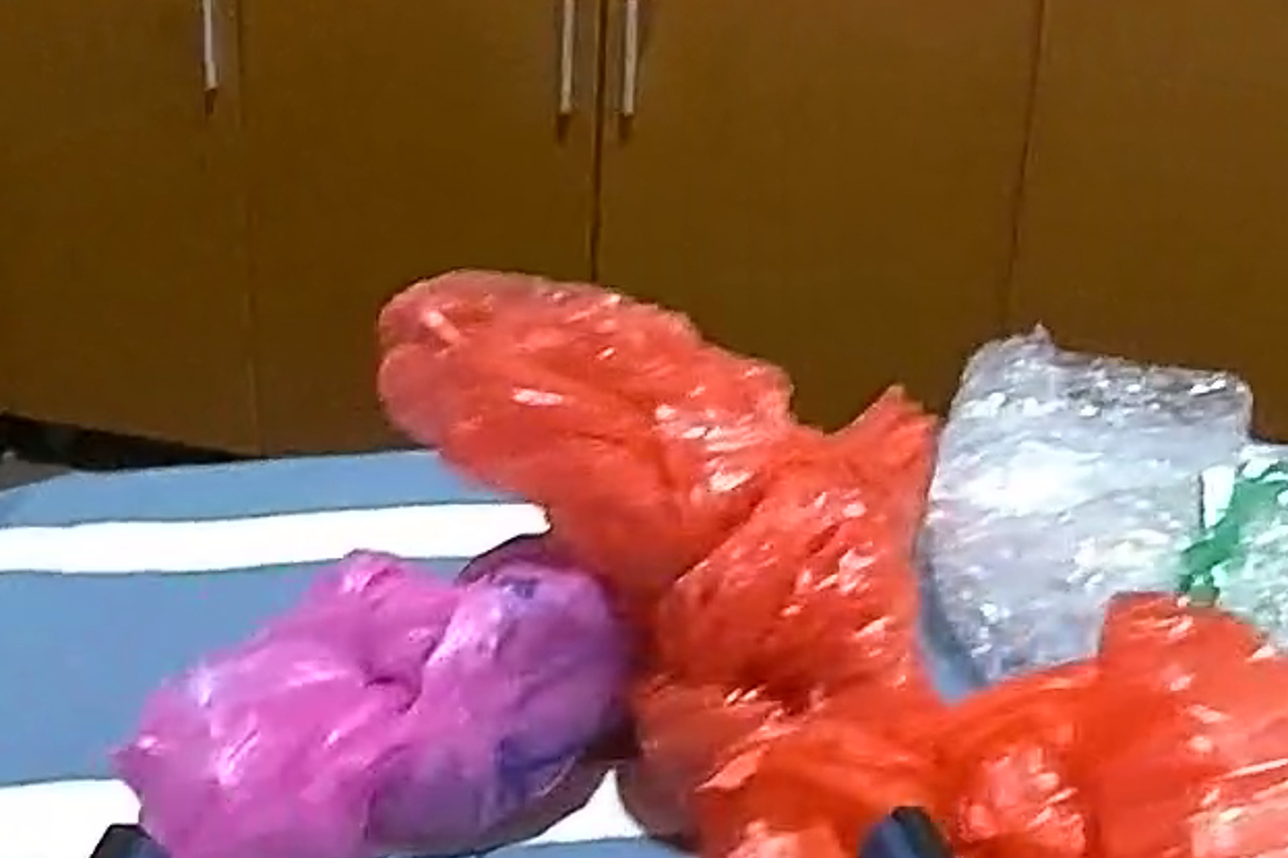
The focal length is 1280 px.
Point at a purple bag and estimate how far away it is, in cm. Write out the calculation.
Position in the image: (416, 714)
Edge pixels: (318, 579), (440, 853)
Span in pixels = √((440 − 318)² + (853 − 579)²) = 300 px
Physical span ≈ 6.7 cm
Distance from the camera = focal length × physical span / span in pixels = 1280 × 6.7 / 300 = 28.6 cm
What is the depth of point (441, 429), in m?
0.274
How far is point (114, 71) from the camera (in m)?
1.267
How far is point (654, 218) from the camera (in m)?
1.155
